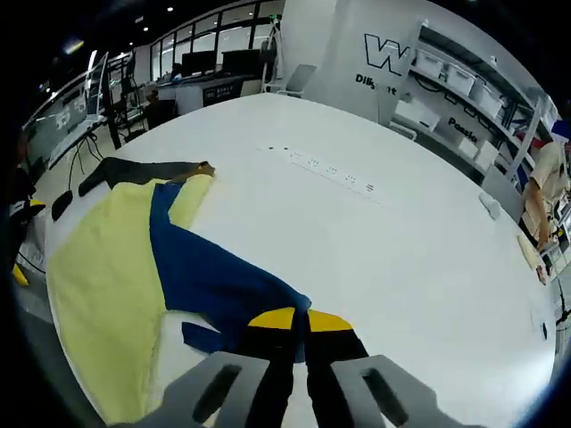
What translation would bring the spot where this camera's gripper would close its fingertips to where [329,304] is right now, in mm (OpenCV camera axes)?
(19, 18, 28)

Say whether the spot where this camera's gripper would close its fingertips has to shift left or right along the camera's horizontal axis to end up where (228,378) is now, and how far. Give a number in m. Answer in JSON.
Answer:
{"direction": "left", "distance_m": 0.034}

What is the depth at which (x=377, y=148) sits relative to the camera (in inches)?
14.20

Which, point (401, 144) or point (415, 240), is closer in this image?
point (415, 240)

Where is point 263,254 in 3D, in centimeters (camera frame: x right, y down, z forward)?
(-3.7, 3.6, 21.3)

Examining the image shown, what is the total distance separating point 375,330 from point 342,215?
0.145m

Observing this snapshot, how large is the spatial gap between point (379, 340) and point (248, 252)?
17.0 centimetres

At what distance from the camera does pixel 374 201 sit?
24.3 centimetres

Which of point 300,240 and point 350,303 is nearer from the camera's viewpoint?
point 350,303

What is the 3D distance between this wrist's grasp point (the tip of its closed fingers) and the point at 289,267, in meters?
0.069

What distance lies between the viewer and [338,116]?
0.606 meters

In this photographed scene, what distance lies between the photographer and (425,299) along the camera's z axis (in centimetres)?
13.3

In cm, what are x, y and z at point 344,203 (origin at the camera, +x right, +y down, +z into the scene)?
(6.7, -2.6, 24.9)

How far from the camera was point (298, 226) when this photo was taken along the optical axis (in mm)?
236

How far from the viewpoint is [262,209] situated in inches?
10.78

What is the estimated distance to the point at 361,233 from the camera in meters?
0.206

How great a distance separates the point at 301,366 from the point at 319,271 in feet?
0.312

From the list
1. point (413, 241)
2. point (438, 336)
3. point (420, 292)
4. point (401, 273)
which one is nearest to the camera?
point (438, 336)

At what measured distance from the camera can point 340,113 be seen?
0.642 m

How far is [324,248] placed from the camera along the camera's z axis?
20.2cm

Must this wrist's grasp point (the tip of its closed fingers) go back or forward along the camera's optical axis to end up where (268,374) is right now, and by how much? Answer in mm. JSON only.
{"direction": "back", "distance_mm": 80}

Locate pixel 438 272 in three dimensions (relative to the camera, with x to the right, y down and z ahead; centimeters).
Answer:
(14.7, 5.1, 14.8)

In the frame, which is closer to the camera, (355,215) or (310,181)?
(355,215)

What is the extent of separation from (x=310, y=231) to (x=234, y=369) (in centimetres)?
18.5

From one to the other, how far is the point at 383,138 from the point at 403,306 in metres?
0.403

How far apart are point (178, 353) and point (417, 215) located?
0.325 metres

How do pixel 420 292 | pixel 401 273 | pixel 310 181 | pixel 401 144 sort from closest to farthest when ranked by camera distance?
pixel 420 292
pixel 401 273
pixel 310 181
pixel 401 144
